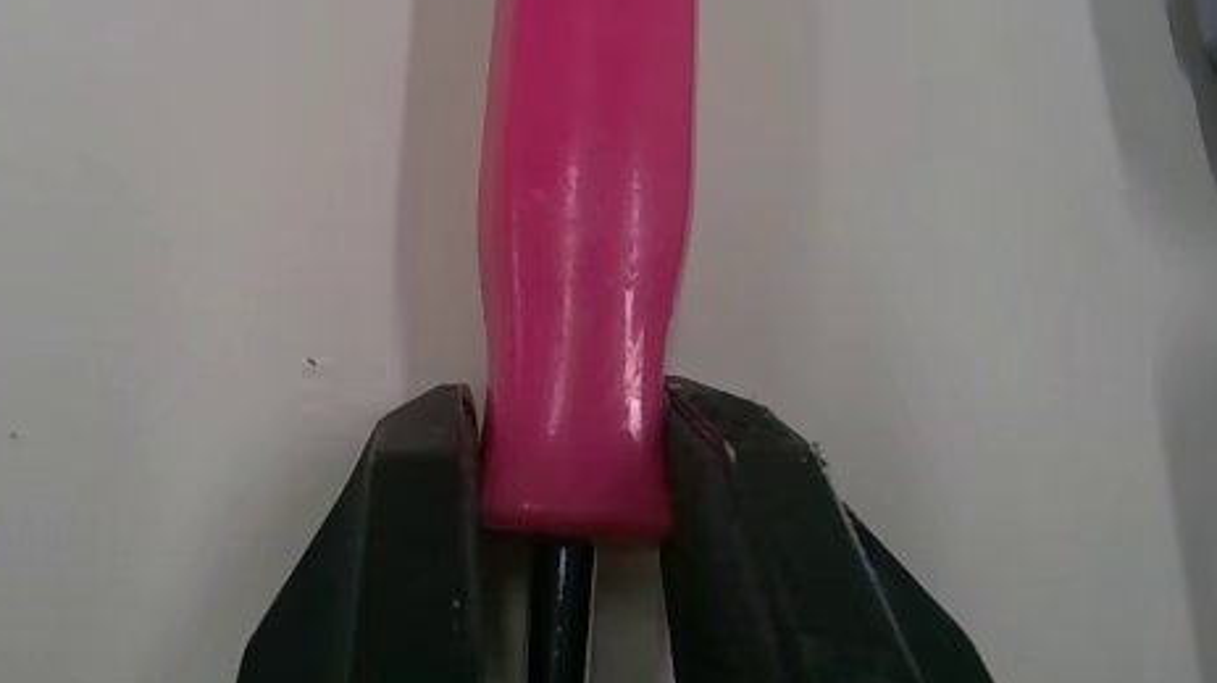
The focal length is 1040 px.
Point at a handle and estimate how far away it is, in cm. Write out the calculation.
Pixel: (590, 85)
Opposite edges: (486, 128), (691, 137)
Size in the image = sqrt((691 - 486)^2 + (137 - 128)^2) = 205 px
Physical size: about 1.9 cm
Distance from the camera = focal length * physical size / size in the image = 1040 * 1.9 / 205 = 9.6 cm
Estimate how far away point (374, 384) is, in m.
0.105
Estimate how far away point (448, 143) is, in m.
0.115
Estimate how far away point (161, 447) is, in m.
0.100
